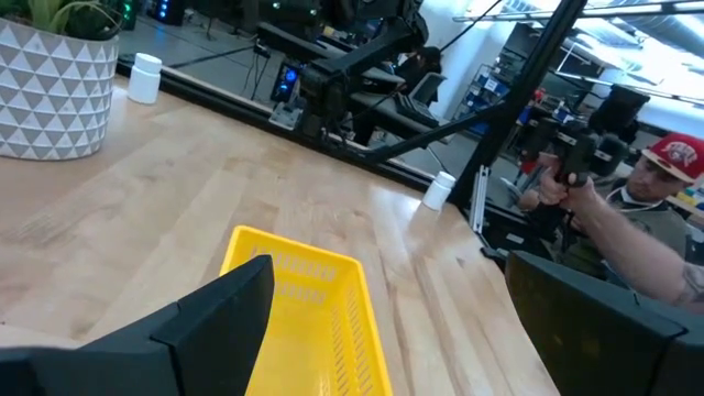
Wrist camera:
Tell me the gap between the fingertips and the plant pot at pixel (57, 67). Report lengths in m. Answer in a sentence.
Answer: The distance from the fingertips to the plant pot at pixel (57, 67) is 0.367 m.
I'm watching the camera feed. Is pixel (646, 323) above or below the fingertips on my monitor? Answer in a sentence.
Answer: Pixel (646, 323) appears below the fingertips in the shot.
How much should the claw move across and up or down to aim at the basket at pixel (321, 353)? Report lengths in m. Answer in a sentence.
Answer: Aligning the claw with the basket at pixel (321, 353) in the end effector's frame takes 0.037 m to the left and 0.158 m down.
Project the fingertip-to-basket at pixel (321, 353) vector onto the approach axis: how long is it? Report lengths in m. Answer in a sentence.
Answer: Moving straight along its axis, the tool tip reaches the level of the basket at pixel (321, 353) after 0.131 m.
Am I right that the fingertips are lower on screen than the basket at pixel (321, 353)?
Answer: No.
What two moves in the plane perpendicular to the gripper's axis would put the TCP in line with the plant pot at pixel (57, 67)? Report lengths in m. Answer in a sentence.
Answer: In the end effector's frame, pointing the fingers straight at the plant pot at pixel (57, 67) calls for a shift of 0.274 m to the left and 0.061 m up.
